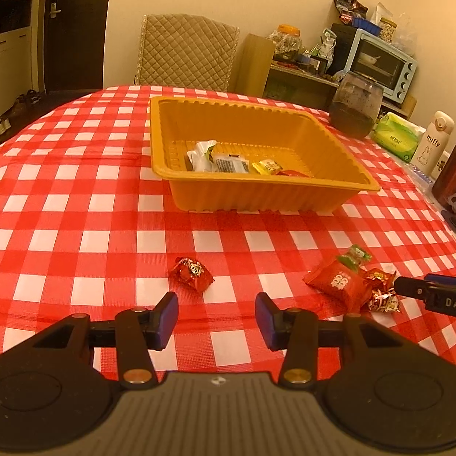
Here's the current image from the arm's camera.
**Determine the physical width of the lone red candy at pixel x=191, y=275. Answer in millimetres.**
Just about 22 millimetres.

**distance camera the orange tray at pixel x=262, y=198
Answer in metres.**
Looks like 0.295 metres.

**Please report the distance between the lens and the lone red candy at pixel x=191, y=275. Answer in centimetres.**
That's 21.8 centimetres.

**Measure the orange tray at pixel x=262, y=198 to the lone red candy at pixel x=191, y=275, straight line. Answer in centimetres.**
Around 12.6 centimetres, point to point.

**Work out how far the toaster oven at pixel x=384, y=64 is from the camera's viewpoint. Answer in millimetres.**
I'd say 1043 millimetres.

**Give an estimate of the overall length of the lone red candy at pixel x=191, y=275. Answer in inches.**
Maybe 1.4 inches.

